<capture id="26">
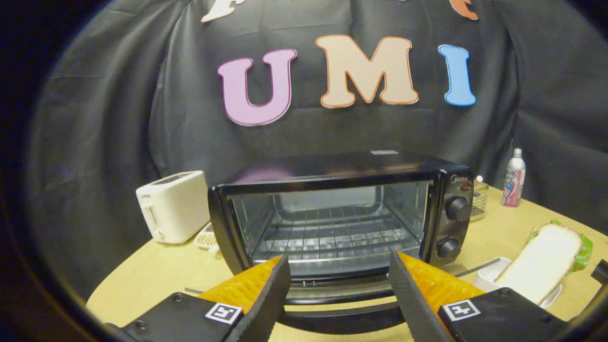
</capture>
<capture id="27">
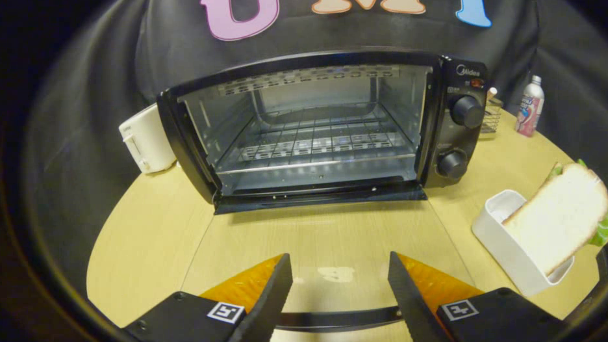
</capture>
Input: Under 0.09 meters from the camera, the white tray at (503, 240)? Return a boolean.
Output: False
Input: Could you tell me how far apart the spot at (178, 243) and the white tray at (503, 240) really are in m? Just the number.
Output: 0.412
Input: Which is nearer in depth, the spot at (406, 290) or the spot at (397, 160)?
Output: spot at (406, 290)
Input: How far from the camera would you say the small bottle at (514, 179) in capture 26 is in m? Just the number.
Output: 0.380
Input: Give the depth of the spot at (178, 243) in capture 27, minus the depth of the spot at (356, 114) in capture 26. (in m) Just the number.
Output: -0.439
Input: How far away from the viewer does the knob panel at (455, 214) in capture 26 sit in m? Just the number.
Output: 0.216
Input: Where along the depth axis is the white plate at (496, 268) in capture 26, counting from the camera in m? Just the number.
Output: 0.175
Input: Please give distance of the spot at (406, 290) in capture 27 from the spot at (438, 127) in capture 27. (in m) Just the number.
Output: 0.186
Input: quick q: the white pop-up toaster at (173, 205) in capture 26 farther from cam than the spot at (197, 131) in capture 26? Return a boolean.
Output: False
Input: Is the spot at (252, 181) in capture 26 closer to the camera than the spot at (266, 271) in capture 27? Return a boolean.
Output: False
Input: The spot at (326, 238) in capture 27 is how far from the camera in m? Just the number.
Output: 0.232
